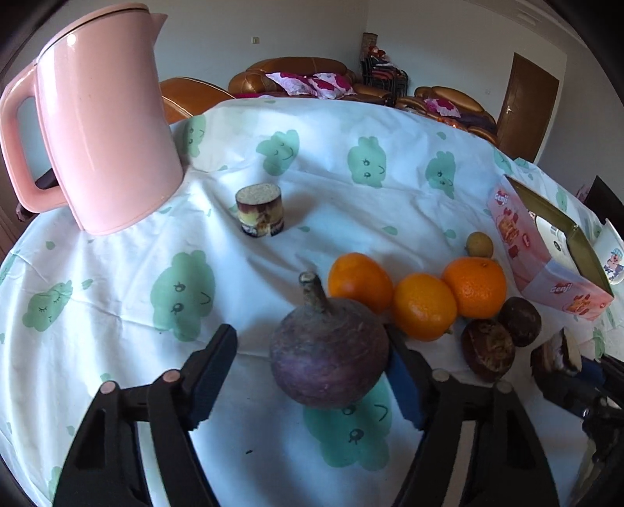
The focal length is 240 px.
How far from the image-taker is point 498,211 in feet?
0.66

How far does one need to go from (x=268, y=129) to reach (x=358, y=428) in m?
0.27

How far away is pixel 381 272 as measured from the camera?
12.2 cm

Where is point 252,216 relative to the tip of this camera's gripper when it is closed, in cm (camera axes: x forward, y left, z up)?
(2.5, 3.5, 6.9)

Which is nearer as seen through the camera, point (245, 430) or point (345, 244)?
point (245, 430)

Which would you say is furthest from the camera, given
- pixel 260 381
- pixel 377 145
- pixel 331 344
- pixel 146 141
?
pixel 377 145

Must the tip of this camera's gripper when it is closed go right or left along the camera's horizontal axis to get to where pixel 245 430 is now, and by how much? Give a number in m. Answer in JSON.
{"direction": "left", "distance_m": 0.027}

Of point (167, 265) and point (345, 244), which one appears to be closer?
point (167, 265)

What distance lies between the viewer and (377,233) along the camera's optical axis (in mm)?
176

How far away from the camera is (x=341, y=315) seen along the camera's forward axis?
0.274ft

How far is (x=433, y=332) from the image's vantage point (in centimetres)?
10.7

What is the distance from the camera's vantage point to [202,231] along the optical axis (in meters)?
0.17

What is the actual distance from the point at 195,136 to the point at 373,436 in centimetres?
32.0

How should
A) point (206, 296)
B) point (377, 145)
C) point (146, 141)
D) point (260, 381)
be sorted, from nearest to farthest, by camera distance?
point (260, 381)
point (206, 296)
point (146, 141)
point (377, 145)

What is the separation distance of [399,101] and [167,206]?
3.62 metres

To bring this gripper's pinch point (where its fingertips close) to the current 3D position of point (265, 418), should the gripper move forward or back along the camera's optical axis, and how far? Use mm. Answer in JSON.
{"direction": "back", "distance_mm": 36}

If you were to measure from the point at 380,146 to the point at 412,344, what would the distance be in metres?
0.21

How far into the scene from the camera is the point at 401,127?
226 millimetres

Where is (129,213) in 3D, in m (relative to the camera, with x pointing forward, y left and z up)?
(0.173, 0.162, 0.049)

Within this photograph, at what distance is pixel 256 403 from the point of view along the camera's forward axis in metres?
0.10

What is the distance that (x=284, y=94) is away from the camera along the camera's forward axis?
172.0 cm

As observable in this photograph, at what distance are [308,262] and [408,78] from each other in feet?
14.95

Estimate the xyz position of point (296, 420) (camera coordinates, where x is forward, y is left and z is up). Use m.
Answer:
(0.095, 0.004, -0.072)

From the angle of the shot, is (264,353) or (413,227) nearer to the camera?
(264,353)

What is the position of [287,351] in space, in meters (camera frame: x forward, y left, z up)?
(0.081, 0.006, -0.030)

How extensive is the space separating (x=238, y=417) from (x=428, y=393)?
83mm

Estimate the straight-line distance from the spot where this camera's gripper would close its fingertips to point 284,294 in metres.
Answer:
0.02
